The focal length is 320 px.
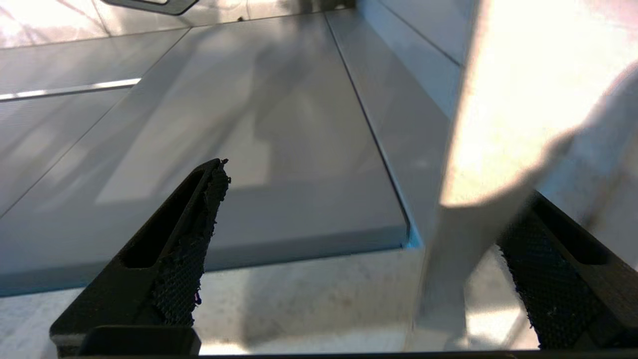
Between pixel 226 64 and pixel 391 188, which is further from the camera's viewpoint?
pixel 226 64

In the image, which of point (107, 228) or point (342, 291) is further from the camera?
point (107, 228)

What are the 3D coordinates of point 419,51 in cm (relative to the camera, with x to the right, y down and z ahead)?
(11.2, -14.6, 36.1)

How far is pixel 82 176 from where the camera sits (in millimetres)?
283

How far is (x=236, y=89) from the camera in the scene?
409 mm

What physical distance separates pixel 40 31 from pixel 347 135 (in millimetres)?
830

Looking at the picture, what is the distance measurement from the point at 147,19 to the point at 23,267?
0.696 m

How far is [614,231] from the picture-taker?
4.12 inches

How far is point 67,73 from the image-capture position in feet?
1.749

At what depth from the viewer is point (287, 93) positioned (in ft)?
1.258

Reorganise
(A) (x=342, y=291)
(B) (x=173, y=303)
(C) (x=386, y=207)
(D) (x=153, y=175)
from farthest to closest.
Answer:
(D) (x=153, y=175)
(C) (x=386, y=207)
(A) (x=342, y=291)
(B) (x=173, y=303)

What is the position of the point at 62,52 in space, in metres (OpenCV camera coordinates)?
(-0.523, -0.261, 0.651)

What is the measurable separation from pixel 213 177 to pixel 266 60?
0.421 metres

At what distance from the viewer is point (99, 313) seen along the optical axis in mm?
63

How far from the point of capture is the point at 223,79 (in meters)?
0.442

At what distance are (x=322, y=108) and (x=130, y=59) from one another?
42.7 centimetres

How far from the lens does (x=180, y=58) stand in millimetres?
536

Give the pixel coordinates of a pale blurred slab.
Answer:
(498, 124)
